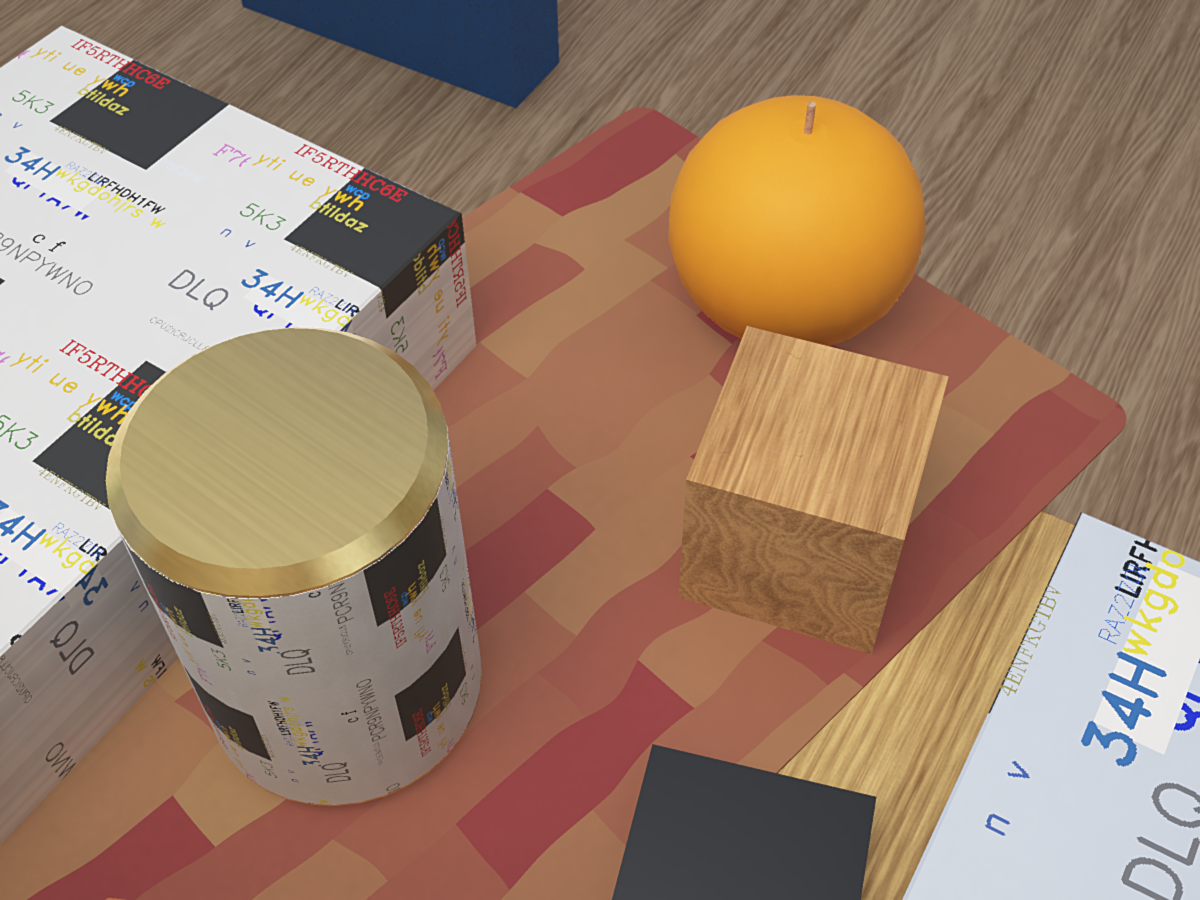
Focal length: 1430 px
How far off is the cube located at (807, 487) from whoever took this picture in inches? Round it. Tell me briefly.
Depth: 14 inches.

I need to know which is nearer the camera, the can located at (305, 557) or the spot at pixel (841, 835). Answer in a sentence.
The can located at (305, 557) is nearer.

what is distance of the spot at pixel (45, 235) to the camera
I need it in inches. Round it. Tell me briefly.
Estimated at 17 inches.

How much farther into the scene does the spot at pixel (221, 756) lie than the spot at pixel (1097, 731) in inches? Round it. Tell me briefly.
Approximately 3 inches.

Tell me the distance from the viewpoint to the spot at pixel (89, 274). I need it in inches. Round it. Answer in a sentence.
That's 16 inches.

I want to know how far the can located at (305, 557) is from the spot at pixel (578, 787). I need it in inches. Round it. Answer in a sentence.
They're about 5 inches apart.

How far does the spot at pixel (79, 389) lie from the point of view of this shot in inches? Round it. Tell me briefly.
Roughly 15 inches from the viewpoint.

